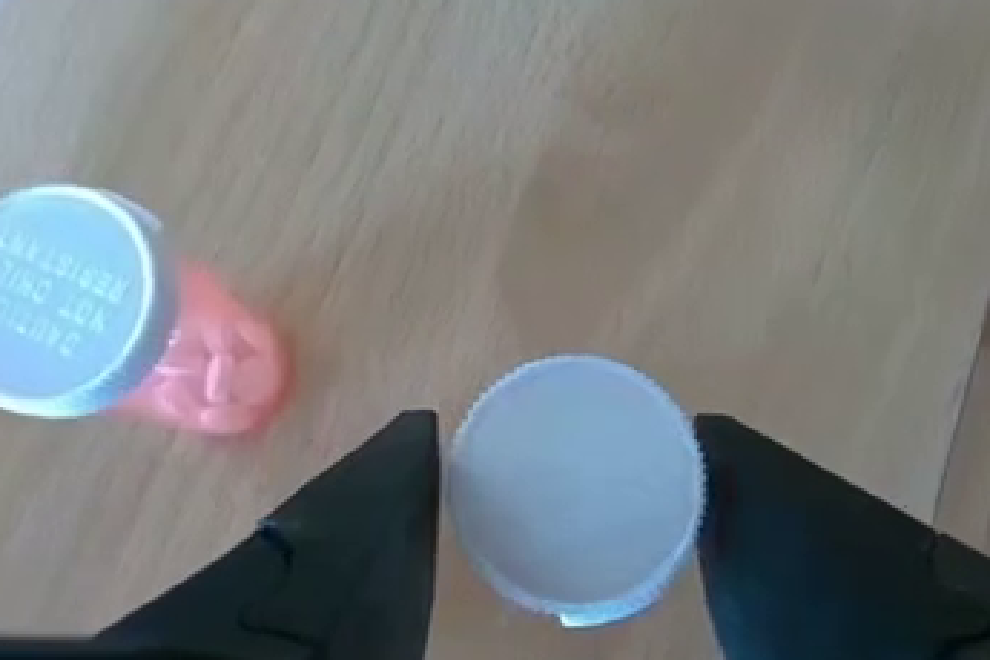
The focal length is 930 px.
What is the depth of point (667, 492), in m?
0.089
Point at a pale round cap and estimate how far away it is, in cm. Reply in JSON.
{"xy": [578, 480], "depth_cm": 8.9}
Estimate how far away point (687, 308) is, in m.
0.159
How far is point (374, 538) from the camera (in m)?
0.072
